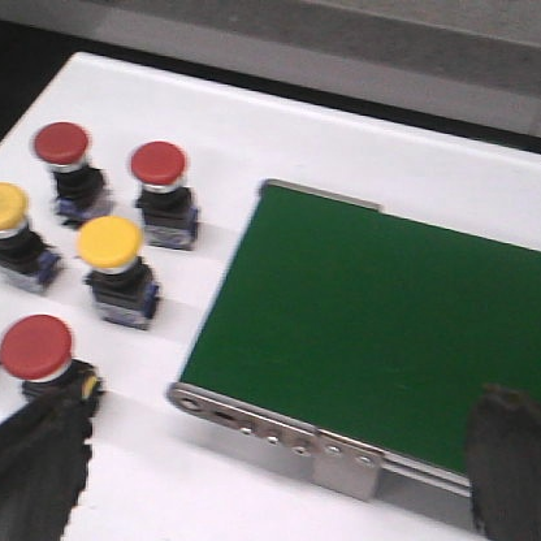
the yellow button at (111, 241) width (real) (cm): 3.7
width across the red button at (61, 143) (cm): 3.6
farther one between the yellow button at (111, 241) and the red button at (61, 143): red button
